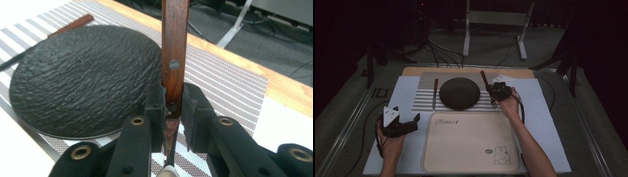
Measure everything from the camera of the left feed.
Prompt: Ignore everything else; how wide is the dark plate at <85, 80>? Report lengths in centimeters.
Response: 18.0 cm

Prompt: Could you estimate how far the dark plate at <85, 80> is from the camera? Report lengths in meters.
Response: 0.230 m

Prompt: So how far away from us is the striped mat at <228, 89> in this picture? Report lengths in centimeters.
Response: 25.0 cm

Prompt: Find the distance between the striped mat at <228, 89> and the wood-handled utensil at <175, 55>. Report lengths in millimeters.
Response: 199 mm

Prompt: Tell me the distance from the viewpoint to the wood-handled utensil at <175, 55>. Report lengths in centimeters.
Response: 8.0 cm

